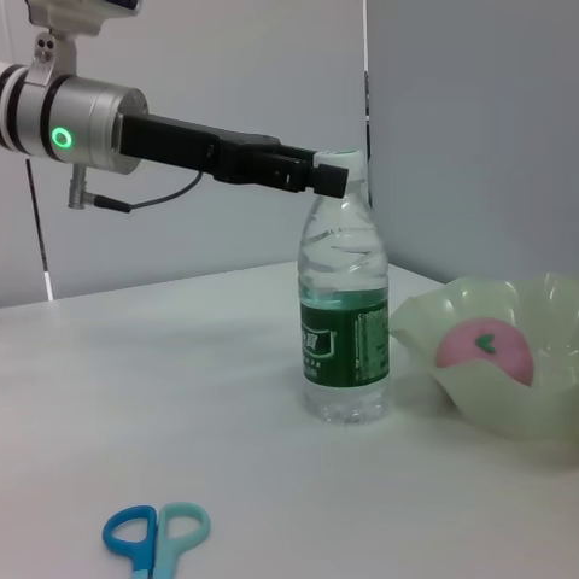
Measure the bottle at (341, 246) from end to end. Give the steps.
Real span ≈ 17.6 cm
Edges: (339, 152), (347, 422)
Span in the image = √((347 - 339)² + (422 - 152)²) = 270 px
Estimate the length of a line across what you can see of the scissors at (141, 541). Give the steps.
Real span ≈ 4.9 cm
Edges: (104, 541), (203, 541)
Span in the image = 203 - 104 = 99 px
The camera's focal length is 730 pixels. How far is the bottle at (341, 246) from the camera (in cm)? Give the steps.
Depth = focal length · real span / span in the image = 730 · 17.6 / 270 = 47.6 cm
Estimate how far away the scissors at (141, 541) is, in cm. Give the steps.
Depth = focal length · real span / span in the image = 730 · 4.9 / 99 = 36.1 cm
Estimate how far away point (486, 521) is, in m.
0.376
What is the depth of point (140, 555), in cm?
35.2
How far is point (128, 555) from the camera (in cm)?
35.7
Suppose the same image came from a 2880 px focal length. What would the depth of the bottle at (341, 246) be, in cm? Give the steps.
Depth = focal length · real span / span in the image = 2880 · 17.6 / 270 = 187.7 cm
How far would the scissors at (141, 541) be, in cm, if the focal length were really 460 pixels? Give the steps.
Depth = focal length · real span / span in the image = 460 · 4.9 / 99 = 22.8 cm
